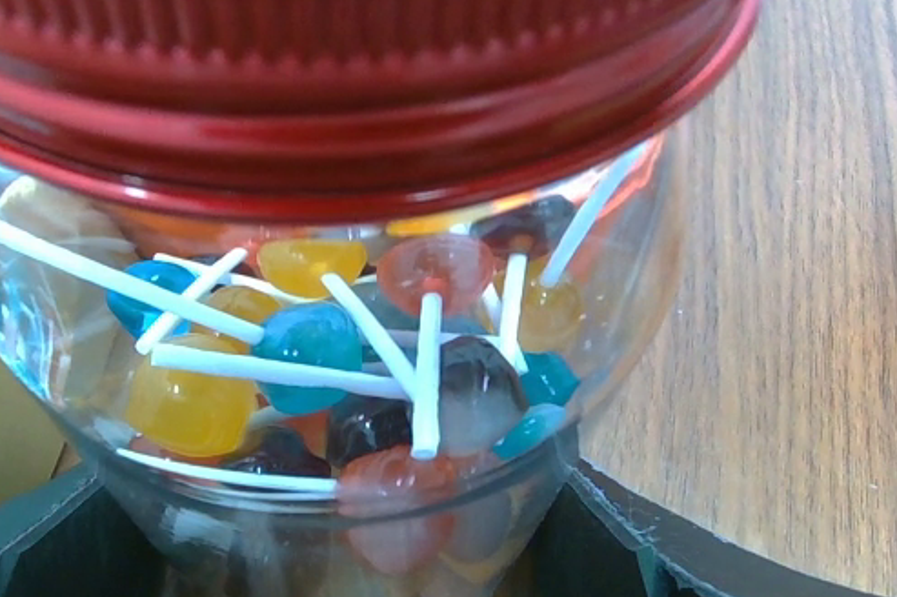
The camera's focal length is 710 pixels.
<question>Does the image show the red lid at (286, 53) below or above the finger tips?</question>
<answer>above</answer>
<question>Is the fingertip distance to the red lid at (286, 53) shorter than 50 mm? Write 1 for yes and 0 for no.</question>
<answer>0</answer>
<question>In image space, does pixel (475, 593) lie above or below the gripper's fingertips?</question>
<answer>below</answer>
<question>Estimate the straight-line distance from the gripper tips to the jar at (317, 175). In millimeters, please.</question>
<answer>~105 mm</answer>
